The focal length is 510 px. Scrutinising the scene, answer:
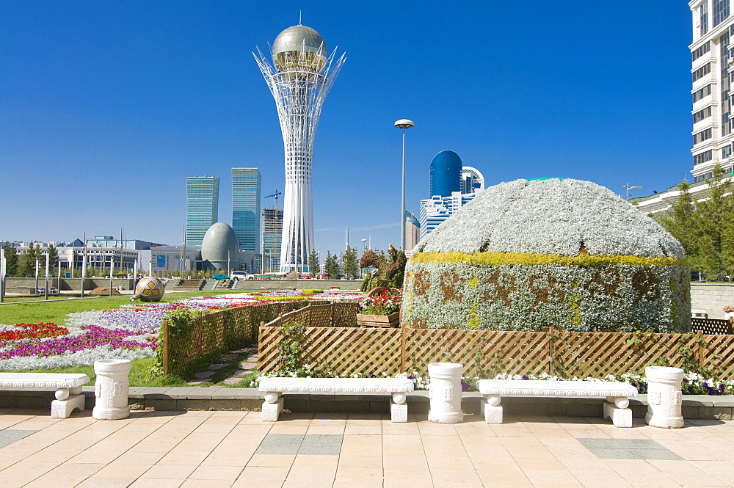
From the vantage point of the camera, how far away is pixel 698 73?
2137 inches

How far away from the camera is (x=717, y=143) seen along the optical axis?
5075 centimetres

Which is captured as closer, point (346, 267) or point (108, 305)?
point (108, 305)

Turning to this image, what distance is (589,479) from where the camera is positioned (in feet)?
16.9

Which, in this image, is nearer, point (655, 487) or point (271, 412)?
point (655, 487)

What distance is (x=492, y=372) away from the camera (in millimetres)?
8312

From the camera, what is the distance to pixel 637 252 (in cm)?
937

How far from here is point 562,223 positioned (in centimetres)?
983

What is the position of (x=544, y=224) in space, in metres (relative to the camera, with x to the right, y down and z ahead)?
(3.45, -0.37, 9.89)

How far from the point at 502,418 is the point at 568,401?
1.14 meters

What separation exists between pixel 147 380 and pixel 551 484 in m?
6.94

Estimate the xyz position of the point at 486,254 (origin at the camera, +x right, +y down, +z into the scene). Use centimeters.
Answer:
(225, 19, 963)

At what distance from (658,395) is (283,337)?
18.5 feet

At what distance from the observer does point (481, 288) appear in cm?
948

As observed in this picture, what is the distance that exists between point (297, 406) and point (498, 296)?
13.6 feet

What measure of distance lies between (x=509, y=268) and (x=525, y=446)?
150 inches

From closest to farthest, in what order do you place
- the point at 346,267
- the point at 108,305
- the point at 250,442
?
the point at 250,442
the point at 108,305
the point at 346,267

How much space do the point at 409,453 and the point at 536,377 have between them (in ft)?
10.6

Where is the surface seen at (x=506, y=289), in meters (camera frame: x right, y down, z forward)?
(2.54, 0.83, 9.33)

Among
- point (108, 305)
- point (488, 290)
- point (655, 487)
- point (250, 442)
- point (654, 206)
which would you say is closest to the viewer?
point (655, 487)

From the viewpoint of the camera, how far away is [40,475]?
511cm

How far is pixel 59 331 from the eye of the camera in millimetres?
14555

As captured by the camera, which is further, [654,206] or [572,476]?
[654,206]
